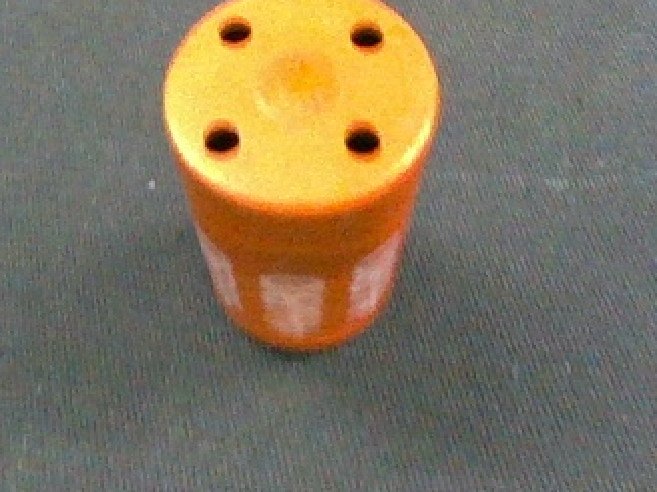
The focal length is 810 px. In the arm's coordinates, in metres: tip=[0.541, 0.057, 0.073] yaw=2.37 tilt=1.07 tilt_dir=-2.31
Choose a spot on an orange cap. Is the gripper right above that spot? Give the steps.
Orange cap: at (302, 157)
Spot straight below the gripper: (318, 478)
Offset right in the image: about -0.002 m
Offset up in the image: about 0.031 m
Image right, in the arm's axes = (cos(yaw), sin(yaw)) = (cos(2.37), sin(2.37)) = (-0.717, 0.697)
Image up, in the arm's axes = (-sin(yaw), cos(yaw)) = (-0.697, -0.717)
Move = offset right * image right + offset up * image up = -0.002 * (-0.717, 0.697) + 0.031 * (-0.697, -0.717) = (-0.020, -0.024) m
New position = tip + move = (0.541, 0.057) + (-0.020, -0.024) = (0.521, 0.033) m
Distance to move = sqrt((-0.020)^2 + (-0.024)^2) = 0.031 m
Lined up (within 0.02 m)? 0.031 >= 0.02, so no
